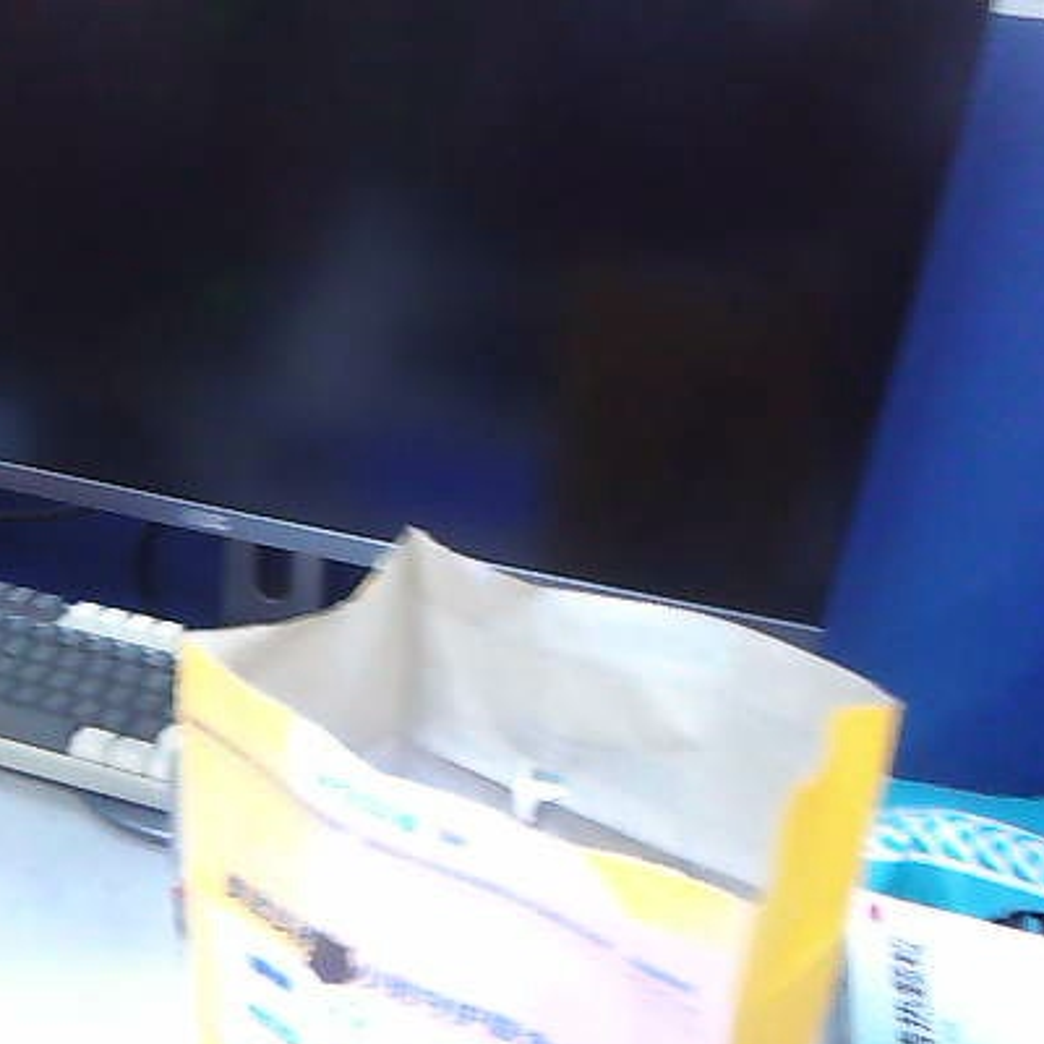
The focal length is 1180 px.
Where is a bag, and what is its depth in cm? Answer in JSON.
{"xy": [523, 836], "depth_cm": 23.6}
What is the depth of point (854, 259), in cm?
47.6
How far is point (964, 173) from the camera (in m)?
0.544
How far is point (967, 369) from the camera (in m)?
0.583
